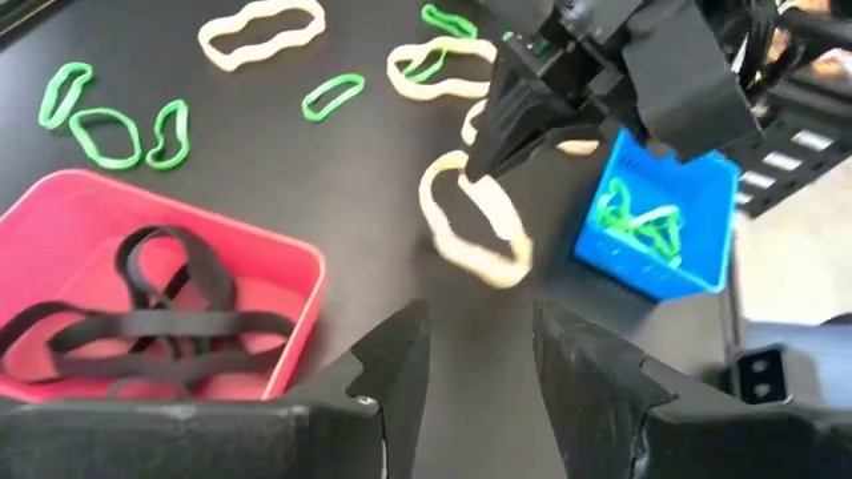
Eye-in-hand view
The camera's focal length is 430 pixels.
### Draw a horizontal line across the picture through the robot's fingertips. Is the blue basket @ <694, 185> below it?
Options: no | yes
no

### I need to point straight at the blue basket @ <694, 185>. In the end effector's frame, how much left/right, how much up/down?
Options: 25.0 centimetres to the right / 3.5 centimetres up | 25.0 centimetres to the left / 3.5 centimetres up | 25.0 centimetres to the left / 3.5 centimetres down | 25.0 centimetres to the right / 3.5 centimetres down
25.0 centimetres to the right / 3.5 centimetres down

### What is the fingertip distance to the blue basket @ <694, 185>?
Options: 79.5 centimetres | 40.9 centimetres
40.9 centimetres

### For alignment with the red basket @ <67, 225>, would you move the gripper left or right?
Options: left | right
left

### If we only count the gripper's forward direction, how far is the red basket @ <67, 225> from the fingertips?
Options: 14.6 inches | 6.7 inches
6.7 inches

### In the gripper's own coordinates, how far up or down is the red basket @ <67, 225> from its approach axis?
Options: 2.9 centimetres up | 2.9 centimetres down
2.9 centimetres down

